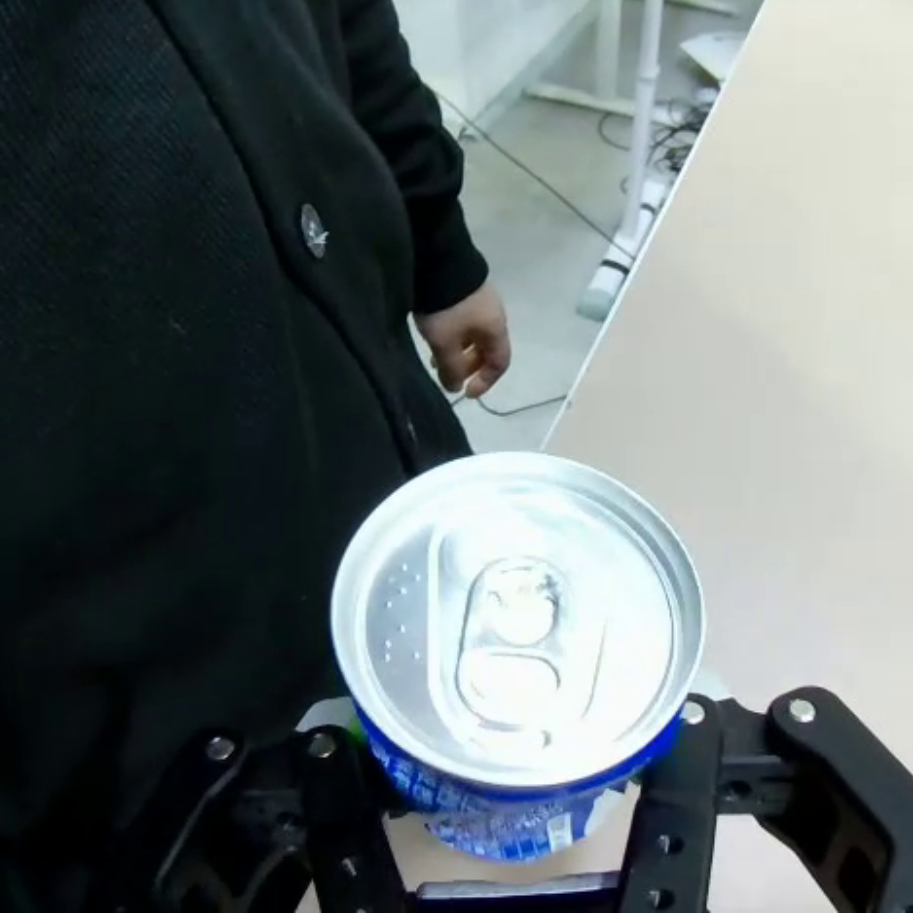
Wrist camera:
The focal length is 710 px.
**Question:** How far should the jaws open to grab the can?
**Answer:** I'd put it at 5.6 centimeters.

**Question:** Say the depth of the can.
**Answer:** The can sits about 9.8 centimeters away.

